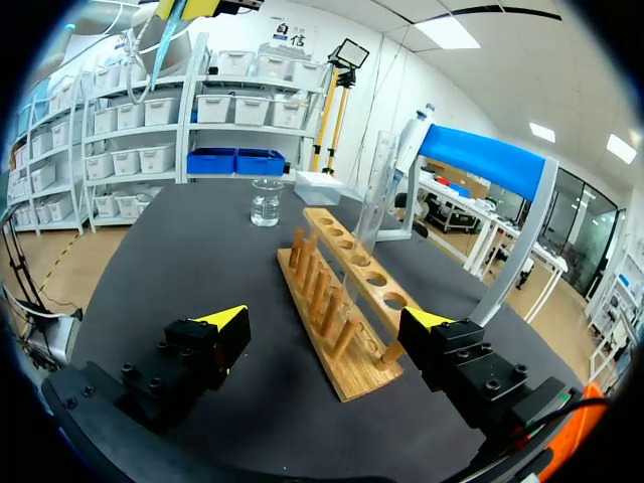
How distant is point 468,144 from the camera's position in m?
0.253

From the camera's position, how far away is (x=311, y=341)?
208 millimetres

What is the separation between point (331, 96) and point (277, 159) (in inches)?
28.28

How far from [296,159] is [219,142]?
2.926ft

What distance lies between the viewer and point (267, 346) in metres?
0.190

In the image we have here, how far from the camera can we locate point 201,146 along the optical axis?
1.829 metres

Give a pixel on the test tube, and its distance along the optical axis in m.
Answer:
[374,192], 0.177 m

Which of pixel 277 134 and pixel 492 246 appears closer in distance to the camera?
pixel 277 134

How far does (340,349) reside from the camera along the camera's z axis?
168 millimetres

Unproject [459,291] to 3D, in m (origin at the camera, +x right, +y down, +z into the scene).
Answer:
(0.250, 0.106, 0.332)

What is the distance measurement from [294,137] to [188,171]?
1221mm

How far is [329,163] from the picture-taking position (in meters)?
2.051

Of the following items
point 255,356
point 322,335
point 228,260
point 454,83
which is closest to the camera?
point 255,356

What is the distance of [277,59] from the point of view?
1284 millimetres

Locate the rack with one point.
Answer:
[342,303]

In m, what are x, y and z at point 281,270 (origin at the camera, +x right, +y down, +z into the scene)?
(-0.067, 0.053, 0.310)

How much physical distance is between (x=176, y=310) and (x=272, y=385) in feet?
0.465

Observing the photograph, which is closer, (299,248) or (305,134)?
(299,248)

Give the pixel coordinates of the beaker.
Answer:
[267, 201]

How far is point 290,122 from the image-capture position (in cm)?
157.5
